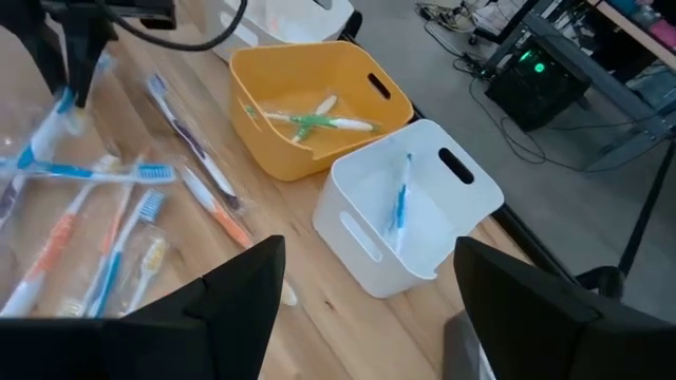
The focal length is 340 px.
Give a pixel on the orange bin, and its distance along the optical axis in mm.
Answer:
(307, 106), 469 mm

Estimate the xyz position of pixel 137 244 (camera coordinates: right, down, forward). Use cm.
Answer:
(-16.7, 4.4, 28.4)

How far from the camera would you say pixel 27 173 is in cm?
27.3

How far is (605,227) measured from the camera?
2359mm

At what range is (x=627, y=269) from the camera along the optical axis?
215.1 centimetres

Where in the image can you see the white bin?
(407, 206)

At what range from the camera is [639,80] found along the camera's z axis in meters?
2.47

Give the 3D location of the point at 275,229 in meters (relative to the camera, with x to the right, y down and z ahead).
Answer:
(-0.064, 0.039, 0.350)

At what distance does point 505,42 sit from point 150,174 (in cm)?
316.2

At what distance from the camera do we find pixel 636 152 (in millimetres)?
2557

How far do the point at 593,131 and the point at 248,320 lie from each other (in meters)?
3.95

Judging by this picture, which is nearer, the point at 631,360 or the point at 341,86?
the point at 631,360

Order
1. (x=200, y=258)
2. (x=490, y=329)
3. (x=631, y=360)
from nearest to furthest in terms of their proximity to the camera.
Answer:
(x=631, y=360), (x=490, y=329), (x=200, y=258)

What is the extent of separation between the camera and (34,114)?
31.4 cm

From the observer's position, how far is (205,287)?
7.0 cm

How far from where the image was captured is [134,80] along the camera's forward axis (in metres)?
0.38

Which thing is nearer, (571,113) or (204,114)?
(204,114)

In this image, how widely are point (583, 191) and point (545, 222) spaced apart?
70.1 cm

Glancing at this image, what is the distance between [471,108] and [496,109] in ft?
0.98
